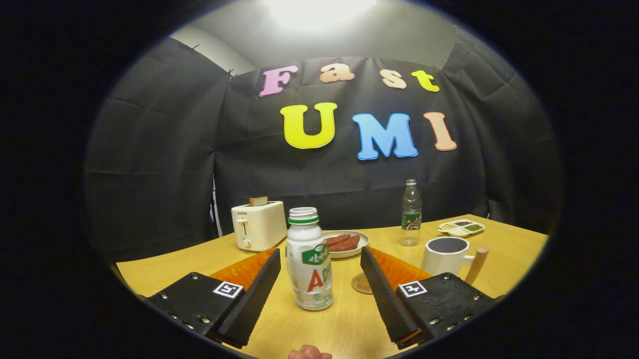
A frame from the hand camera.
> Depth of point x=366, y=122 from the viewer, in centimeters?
81.2 cm
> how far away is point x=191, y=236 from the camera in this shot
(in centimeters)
64.9 cm
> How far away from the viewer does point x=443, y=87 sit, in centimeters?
75.9 cm
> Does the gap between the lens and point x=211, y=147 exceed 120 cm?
no
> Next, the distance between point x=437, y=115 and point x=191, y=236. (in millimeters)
1692 mm
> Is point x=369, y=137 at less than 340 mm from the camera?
no
